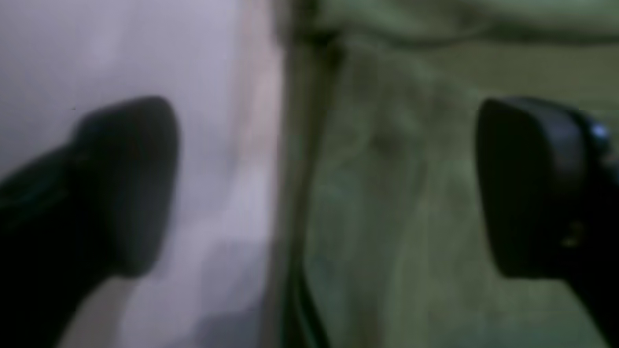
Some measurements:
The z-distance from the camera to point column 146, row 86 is 12 centimetres.
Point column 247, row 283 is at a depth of 13 centimetres.
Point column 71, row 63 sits 11 centimetres from the camera.
